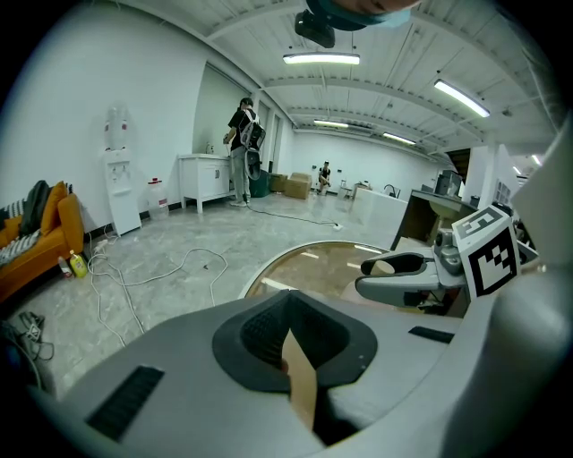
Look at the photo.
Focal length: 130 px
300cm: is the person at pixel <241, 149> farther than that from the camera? no
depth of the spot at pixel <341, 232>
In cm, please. 178.9cm
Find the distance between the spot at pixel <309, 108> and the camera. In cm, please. 369.8cm
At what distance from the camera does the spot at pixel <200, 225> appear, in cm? 139.1cm
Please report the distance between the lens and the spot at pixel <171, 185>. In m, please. 1.564m
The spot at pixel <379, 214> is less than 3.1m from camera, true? yes
